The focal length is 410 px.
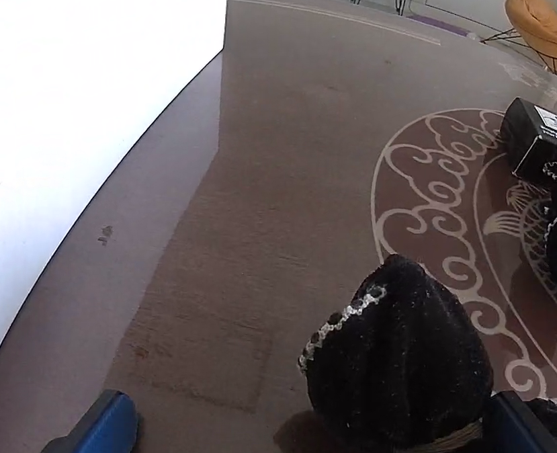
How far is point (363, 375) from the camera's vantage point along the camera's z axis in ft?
0.319

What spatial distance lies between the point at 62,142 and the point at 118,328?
0.073m

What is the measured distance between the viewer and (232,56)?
29.6 centimetres

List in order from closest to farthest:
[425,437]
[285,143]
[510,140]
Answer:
[425,437]
[285,143]
[510,140]

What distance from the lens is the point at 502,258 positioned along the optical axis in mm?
178

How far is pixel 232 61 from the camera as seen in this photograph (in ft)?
0.948

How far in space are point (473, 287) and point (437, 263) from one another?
0.019 meters

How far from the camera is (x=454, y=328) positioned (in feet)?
0.326

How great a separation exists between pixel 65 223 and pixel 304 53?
0.235m

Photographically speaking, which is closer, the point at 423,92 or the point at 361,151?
the point at 361,151

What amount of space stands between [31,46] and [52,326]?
96mm

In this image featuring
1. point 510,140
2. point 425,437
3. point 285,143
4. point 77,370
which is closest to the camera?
point 425,437

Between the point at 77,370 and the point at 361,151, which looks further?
the point at 361,151

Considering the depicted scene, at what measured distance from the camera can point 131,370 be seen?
0.406 feet

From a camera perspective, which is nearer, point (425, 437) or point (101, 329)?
point (425, 437)

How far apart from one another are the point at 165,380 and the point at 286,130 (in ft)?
0.501

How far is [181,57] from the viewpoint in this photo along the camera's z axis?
231 millimetres

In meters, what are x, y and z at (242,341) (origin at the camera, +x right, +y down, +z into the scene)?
(-0.013, 0.039, 0.136)

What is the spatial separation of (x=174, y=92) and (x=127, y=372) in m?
0.173

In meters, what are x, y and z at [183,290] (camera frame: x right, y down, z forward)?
(-0.035, 0.023, 0.148)

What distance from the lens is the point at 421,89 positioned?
29.6cm

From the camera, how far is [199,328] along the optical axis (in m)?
0.138

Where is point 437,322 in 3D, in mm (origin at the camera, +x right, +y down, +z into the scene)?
(40, 24, 98)
